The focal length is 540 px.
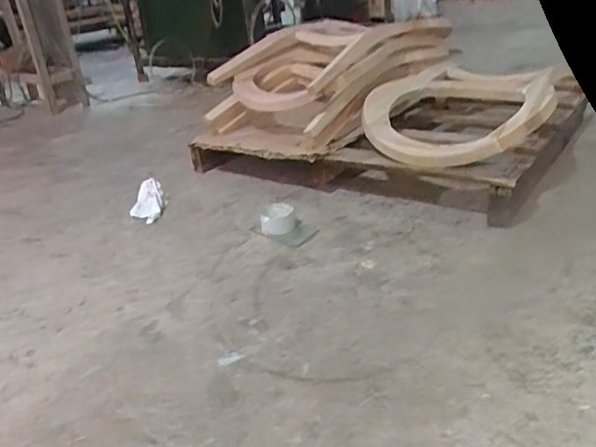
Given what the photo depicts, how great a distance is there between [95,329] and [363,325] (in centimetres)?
51.3

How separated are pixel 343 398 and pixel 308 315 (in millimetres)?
231

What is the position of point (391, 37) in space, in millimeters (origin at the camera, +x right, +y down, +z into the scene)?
(328, -654, 1899)

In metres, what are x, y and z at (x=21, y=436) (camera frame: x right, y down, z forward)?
(-0.406, 0.312, 0.795)

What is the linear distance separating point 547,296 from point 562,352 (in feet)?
0.536

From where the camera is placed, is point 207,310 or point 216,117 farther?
point 216,117

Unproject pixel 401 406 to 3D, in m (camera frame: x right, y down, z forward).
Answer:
(0.151, 0.267, 0.789)

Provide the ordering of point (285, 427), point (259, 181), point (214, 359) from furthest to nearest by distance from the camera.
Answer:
point (259, 181) → point (214, 359) → point (285, 427)

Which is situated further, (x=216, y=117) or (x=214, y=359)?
(x=216, y=117)

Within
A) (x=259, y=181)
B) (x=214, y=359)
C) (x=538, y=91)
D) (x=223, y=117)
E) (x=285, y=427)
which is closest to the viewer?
(x=285, y=427)

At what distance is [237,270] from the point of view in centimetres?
121.9

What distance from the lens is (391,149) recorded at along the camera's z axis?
4.476 feet

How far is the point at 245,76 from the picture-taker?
2.041 meters

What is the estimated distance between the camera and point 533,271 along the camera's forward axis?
1.123 metres

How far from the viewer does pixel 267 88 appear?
2.132 m

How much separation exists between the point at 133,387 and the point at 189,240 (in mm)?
558

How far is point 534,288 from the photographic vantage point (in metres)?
1.048

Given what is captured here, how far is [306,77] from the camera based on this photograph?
2.225 m

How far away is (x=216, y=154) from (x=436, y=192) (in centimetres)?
78.8

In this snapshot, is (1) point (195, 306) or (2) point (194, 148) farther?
(2) point (194, 148)

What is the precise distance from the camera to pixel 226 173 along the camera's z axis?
1814mm

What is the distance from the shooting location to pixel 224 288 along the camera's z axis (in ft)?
3.793

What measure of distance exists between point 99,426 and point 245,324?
30.9 centimetres
